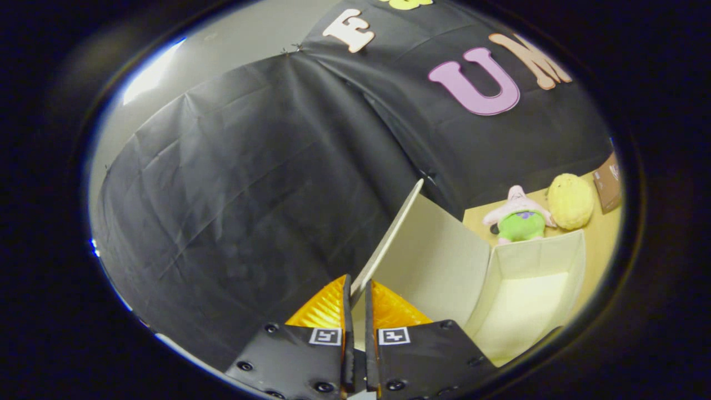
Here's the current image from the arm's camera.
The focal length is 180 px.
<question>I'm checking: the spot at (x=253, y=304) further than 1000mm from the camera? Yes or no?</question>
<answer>no</answer>
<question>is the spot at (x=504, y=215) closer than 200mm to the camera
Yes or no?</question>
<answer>no</answer>
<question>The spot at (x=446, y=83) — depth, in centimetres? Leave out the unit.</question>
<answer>48.3</answer>
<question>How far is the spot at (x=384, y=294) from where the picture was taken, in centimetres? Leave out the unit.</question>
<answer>11.3</answer>
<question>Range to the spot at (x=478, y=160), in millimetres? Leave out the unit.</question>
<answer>611</answer>
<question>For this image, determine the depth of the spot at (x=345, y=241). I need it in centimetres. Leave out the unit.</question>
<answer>60.5</answer>
